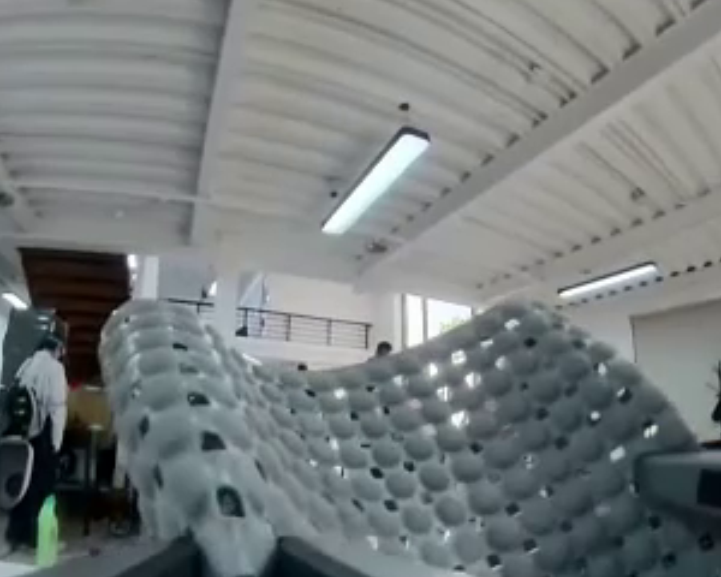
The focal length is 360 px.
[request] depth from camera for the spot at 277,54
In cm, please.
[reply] 174.5 cm.
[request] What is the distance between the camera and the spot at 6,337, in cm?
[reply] 229.6 cm.
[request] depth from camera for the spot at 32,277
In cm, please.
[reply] 288.8 cm.
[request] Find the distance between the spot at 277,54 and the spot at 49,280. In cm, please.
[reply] 335.9 cm.
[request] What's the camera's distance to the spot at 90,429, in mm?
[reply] 2124 mm.
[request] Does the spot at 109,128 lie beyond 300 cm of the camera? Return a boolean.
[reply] False
